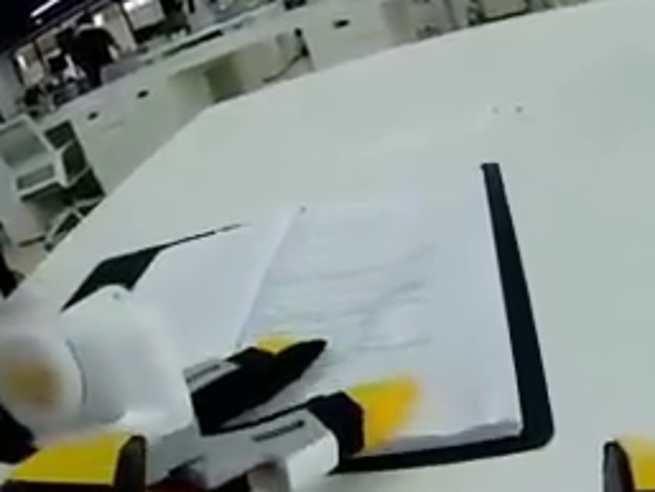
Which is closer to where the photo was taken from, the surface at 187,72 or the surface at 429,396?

the surface at 429,396

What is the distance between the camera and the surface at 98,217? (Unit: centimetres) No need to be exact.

about 84 cm

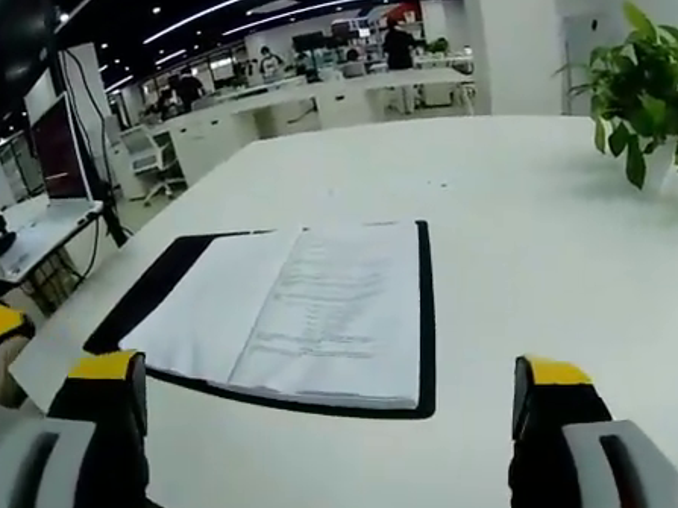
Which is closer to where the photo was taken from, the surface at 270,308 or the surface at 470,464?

the surface at 470,464

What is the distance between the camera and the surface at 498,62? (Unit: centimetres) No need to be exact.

about 206 cm

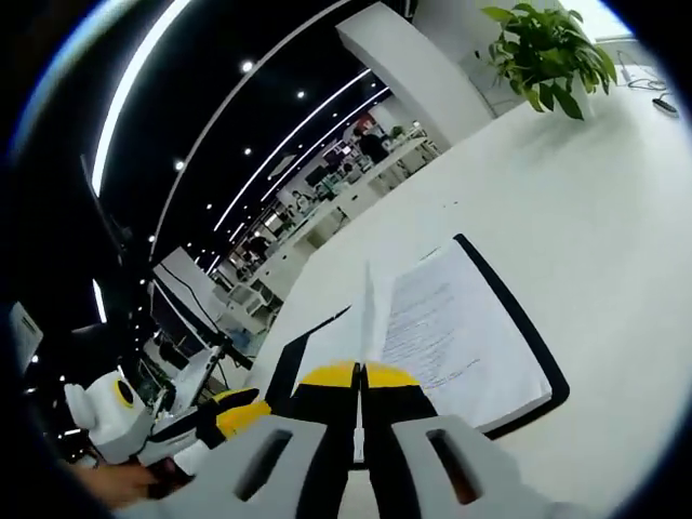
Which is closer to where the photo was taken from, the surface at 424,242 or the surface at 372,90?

the surface at 424,242

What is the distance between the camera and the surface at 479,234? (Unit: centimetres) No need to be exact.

about 33 cm

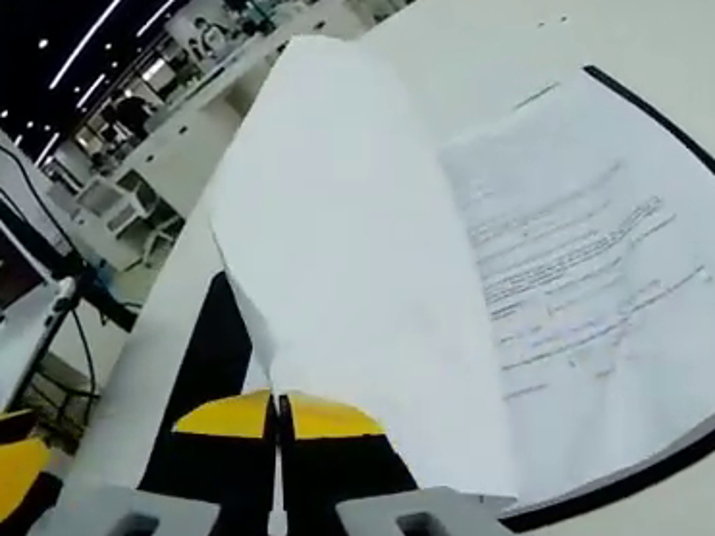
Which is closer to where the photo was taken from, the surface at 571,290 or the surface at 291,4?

the surface at 571,290

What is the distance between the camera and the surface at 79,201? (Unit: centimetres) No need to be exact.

about 282 cm

